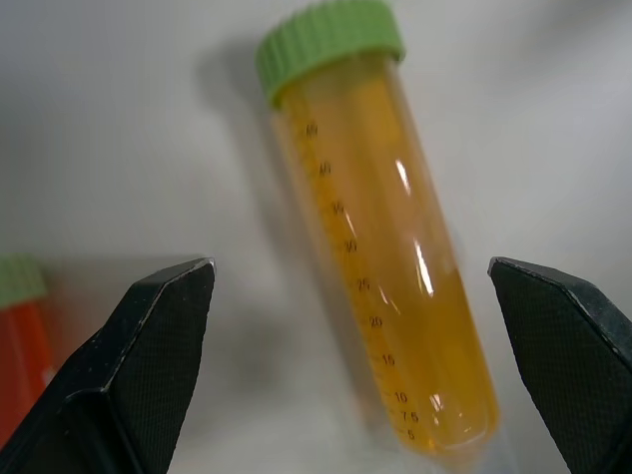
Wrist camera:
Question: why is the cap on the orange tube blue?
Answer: it's not blue, it's green

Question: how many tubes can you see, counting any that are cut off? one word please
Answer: two

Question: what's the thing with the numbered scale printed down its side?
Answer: it's a plastic centrifuge tube with a screw cap.

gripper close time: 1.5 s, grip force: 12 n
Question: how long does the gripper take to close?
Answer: 1.5 s

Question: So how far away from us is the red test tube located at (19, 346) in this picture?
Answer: 9.5 centimeters

